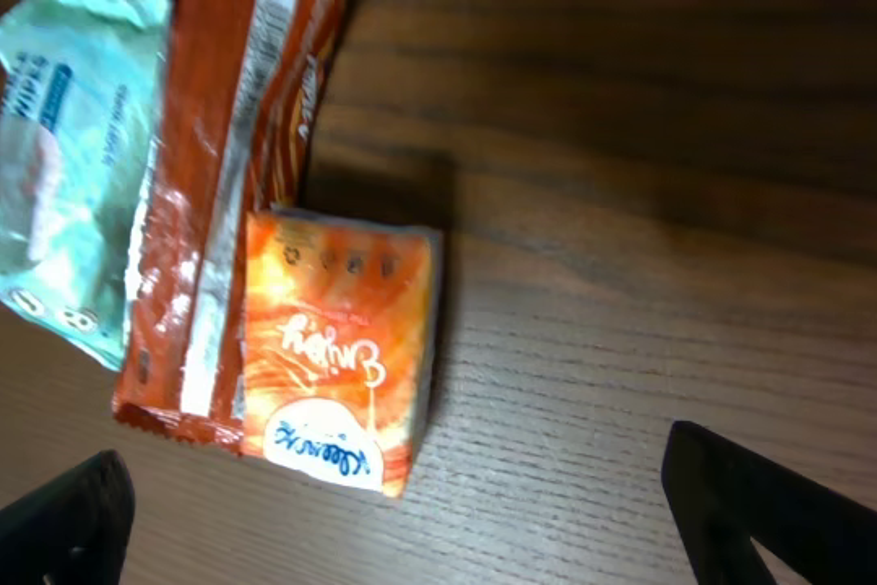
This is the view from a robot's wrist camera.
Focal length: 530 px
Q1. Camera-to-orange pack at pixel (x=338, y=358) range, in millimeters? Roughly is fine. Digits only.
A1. 137

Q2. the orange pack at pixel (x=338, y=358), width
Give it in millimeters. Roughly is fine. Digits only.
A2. 53

